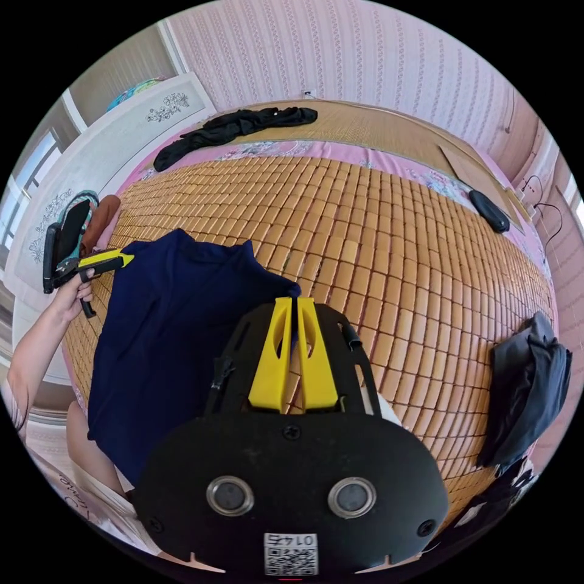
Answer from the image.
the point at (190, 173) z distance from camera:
45 centimetres.
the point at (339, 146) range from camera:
39 centimetres.
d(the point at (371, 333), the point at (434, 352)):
11 centimetres.
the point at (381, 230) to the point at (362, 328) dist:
18 centimetres.
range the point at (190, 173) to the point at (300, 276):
57 centimetres.
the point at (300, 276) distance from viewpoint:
26 centimetres.
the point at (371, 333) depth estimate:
21 centimetres.
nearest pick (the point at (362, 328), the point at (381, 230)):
The point at (362, 328).
